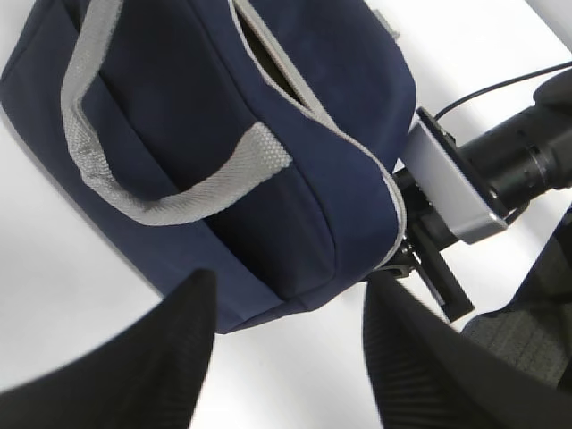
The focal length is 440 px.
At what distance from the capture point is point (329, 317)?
1.309 ft

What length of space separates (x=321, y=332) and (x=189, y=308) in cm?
31.8

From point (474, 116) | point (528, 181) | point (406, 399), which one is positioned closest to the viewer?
point (406, 399)

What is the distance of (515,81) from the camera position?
58.3 centimetres

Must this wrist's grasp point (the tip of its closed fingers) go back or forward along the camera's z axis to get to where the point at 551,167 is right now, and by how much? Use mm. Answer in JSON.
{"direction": "forward", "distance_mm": 156}

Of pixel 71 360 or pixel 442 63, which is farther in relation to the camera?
pixel 442 63

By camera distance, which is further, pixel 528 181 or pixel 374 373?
pixel 528 181

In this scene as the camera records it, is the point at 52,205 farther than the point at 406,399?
Yes

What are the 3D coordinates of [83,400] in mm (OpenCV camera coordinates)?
(-27, 27, 59)

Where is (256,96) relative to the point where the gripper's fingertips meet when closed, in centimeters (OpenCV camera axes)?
(-1.4, -7.5, 6.4)

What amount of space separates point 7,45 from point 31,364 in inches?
10.23

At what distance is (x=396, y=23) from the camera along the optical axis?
557mm

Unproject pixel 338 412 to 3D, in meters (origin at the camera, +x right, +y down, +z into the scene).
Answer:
(0.044, 0.179, 0.374)

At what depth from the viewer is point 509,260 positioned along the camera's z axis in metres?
0.491

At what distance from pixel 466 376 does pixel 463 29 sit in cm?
62.2

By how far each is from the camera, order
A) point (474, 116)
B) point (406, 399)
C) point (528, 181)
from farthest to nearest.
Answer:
point (474, 116) > point (528, 181) > point (406, 399)

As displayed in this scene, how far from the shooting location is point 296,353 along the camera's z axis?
379 millimetres

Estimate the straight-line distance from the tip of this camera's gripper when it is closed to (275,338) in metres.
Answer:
0.271

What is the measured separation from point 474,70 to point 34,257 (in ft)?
1.772

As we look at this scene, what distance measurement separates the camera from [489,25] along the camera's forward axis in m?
0.619

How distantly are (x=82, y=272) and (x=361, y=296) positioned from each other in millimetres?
243

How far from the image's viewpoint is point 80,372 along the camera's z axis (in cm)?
6.9

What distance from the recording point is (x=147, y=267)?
0.323 meters

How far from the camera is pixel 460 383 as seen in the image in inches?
2.67

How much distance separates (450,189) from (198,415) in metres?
0.248

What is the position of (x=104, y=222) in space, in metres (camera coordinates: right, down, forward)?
(-0.134, 0.017, 0.327)

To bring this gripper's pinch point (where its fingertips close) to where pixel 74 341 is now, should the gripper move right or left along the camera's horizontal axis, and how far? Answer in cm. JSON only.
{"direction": "left", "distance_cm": 15.7}
